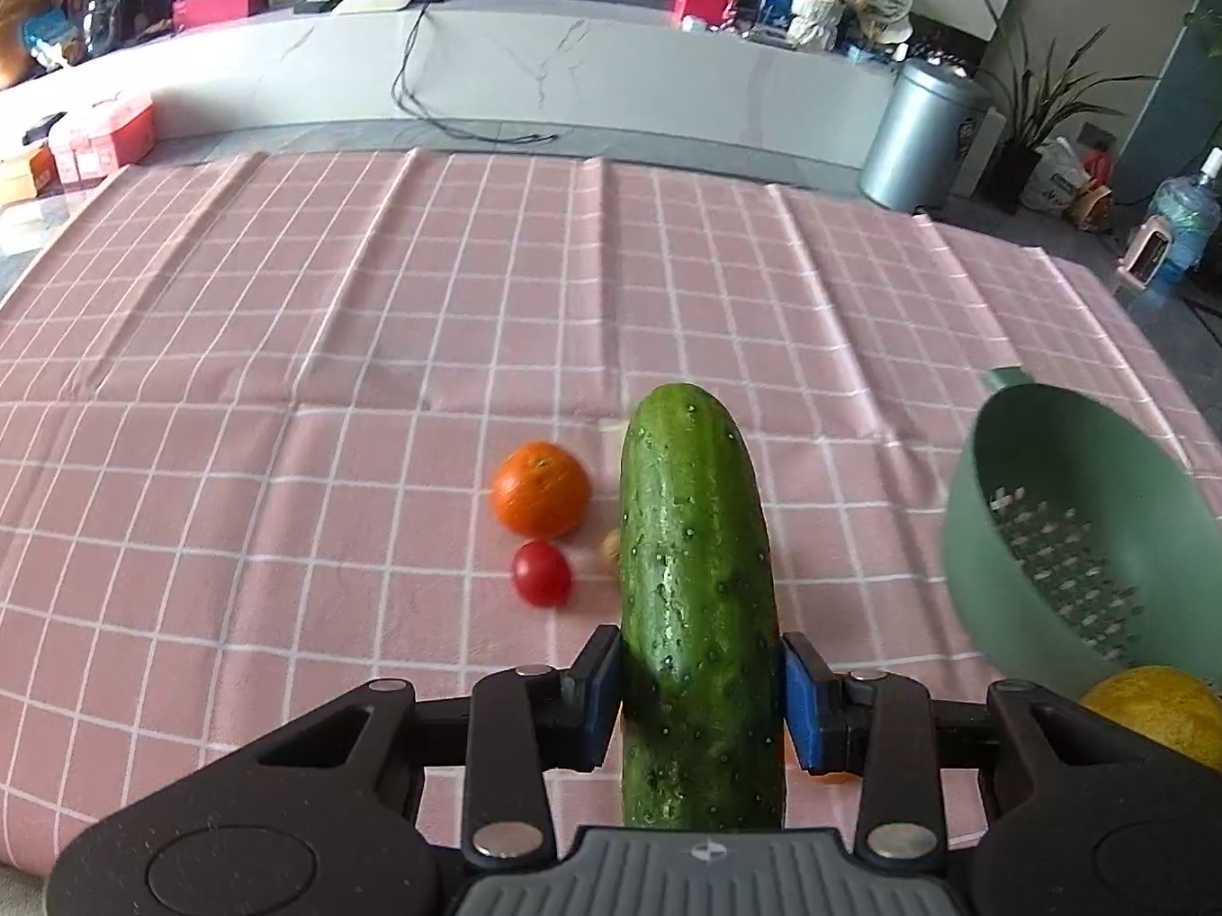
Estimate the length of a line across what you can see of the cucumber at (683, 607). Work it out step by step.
Actual span ≈ 3.3 cm
Edge pixels: (622, 609), (776, 606)
Apparent span = sqrt((776 - 622)^2 + (609 - 606)^2) = 154 px
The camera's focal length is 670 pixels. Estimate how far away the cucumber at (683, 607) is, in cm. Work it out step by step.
Depth = focal length * actual span / apparent span = 670 * 3.3 / 154 = 14.4 cm
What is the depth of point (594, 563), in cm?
31.2
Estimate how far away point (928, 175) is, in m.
1.552
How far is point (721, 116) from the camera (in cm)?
160.0
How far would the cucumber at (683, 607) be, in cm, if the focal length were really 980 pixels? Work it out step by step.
Depth = focal length * actual span / apparent span = 980 * 3.3 / 154 = 21.0 cm
